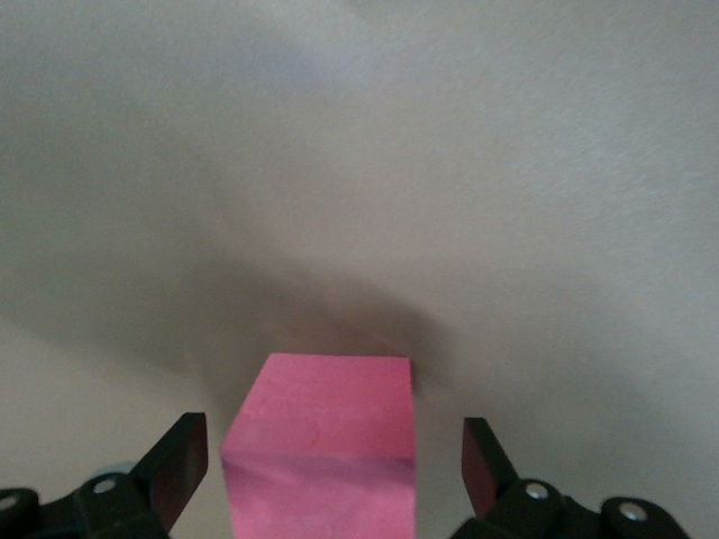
How far is the red block near (319,456) displaced sideways from the gripper fingers?
left 0.002m
